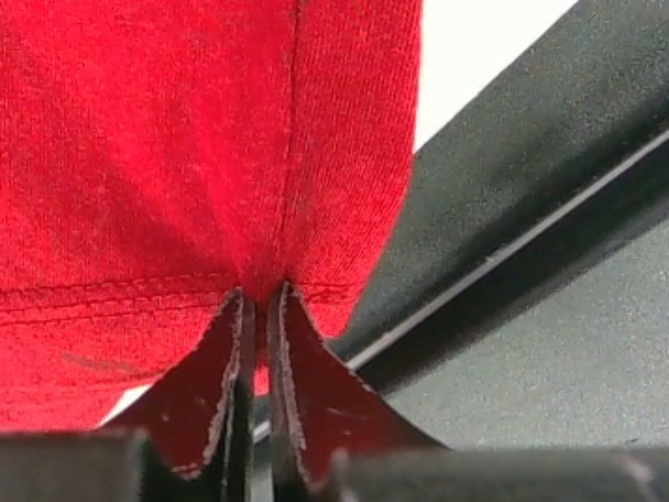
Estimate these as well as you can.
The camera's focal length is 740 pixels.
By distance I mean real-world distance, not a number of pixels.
As the crow flies, pixel (x=6, y=220) to pixel (x=514, y=167) is 9.3 centimetres.
Pixel (x=649, y=96) lies at a distance from pixel (x=186, y=206) of about 8.0 centimetres.
In camera coordinates, pixel (x=6, y=220) has a depth of 13.4 centimetres.
